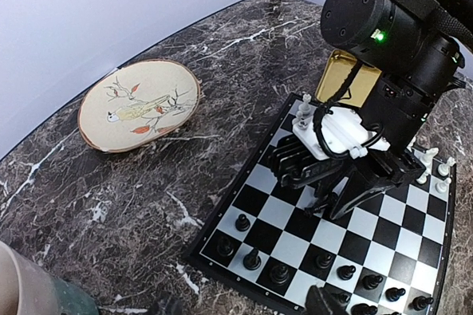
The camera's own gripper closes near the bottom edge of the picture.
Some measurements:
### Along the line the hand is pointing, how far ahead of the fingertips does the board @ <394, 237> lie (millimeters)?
About 145 mm

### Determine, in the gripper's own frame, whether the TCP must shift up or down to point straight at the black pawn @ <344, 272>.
Down

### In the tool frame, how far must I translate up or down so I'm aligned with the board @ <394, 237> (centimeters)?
Down by 10.2 cm

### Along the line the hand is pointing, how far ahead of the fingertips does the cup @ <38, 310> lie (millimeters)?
About 19 mm

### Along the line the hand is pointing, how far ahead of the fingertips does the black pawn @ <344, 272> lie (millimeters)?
About 114 mm

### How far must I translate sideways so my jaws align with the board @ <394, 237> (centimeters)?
Right by 17.2 cm

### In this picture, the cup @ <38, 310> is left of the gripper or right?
Left

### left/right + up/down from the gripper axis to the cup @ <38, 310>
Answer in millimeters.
Left by 146 mm and down by 70 mm

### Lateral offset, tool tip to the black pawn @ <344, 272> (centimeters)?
Right by 10.3 cm

